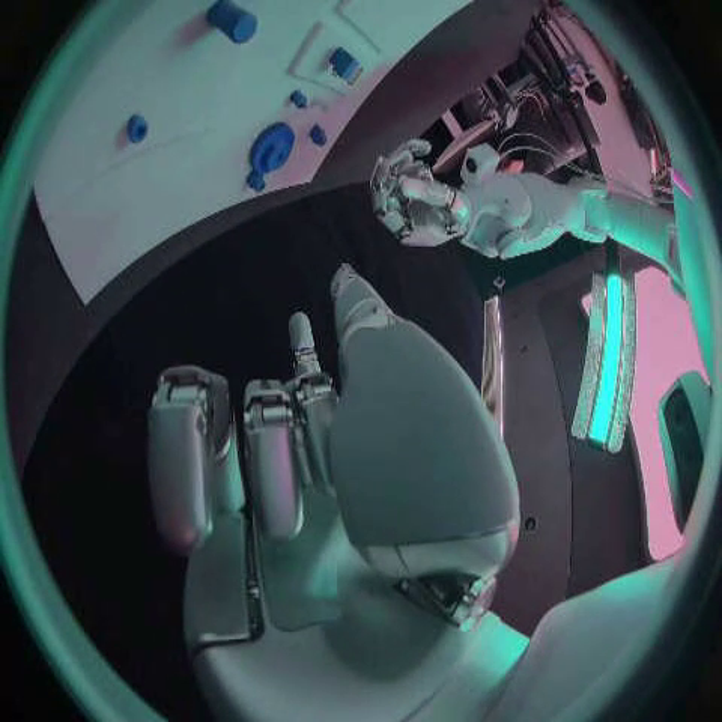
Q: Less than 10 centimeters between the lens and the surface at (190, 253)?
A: no
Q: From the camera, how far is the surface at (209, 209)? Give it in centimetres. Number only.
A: 19
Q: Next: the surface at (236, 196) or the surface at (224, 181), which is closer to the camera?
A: surface at (224, 181)
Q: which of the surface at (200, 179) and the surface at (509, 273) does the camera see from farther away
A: surface at (509, 273)
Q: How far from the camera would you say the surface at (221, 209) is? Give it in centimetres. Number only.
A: 23
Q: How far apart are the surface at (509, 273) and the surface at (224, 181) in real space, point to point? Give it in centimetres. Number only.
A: 332
